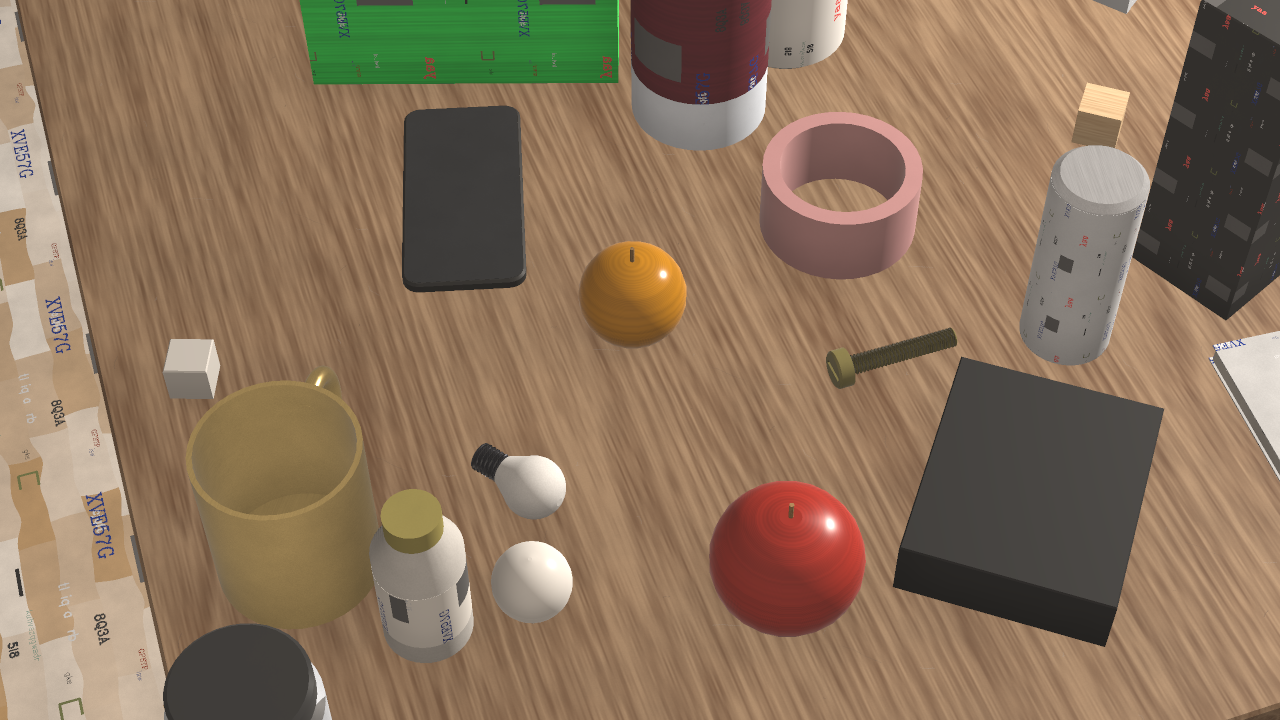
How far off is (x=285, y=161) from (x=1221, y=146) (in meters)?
0.576

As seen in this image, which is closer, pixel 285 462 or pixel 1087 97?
pixel 285 462

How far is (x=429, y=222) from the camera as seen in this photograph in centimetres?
124.8

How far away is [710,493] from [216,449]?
271mm

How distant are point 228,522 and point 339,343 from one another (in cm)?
21.6

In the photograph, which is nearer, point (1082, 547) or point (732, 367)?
point (1082, 547)

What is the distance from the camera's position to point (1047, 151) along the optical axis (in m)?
1.298

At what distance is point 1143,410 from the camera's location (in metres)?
1.113

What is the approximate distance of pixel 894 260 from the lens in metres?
1.233

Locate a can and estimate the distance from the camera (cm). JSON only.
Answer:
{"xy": [1083, 253], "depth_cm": 110.6}

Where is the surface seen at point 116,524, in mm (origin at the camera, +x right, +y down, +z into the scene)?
(-482, 151, 1862)

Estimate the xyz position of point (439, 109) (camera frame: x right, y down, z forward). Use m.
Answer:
(-0.130, -0.163, 1.314)

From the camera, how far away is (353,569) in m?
1.056

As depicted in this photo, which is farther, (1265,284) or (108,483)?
(108,483)

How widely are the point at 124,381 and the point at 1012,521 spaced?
515 millimetres

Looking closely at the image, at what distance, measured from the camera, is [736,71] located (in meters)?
1.255

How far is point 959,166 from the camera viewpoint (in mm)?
1290

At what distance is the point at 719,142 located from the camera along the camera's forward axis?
4.255ft
